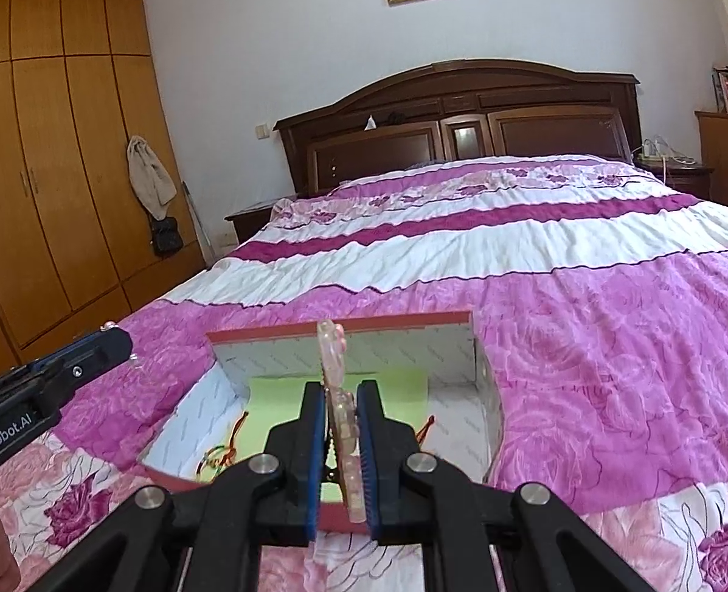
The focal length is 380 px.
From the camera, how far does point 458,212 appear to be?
3.215 feet

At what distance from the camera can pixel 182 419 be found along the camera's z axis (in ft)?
1.026

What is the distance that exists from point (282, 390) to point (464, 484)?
0.329 metres

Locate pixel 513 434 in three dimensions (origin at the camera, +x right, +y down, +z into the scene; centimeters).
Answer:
(11.9, 10.8, 26.4)

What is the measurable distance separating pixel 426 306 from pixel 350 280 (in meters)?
0.181

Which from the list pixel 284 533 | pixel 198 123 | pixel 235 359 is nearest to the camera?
pixel 284 533

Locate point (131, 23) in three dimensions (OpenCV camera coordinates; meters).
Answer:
(-1.571, -1.922, 1.691)

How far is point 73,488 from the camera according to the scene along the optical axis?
258 mm

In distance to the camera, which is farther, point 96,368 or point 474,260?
point 474,260

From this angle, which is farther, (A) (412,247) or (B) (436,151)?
(B) (436,151)

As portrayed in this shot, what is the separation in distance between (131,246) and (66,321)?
0.635 m

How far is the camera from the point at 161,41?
187.7 centimetres

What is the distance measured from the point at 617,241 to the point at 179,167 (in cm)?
257.2

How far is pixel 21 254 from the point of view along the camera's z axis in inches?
48.11

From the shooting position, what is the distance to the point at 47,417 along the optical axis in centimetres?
9.6

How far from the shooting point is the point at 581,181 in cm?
110.5

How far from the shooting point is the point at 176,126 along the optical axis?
2.146 metres

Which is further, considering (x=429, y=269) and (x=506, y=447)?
(x=429, y=269)

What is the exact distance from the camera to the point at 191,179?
7.543 ft

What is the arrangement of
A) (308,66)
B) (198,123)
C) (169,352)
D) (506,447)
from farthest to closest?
1. (198,123)
2. (308,66)
3. (169,352)
4. (506,447)

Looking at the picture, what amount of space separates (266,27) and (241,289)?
189.9 cm

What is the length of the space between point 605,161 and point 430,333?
1.509 meters

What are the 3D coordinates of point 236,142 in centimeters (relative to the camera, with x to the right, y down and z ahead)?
(-78.8, -97.5, 211.4)
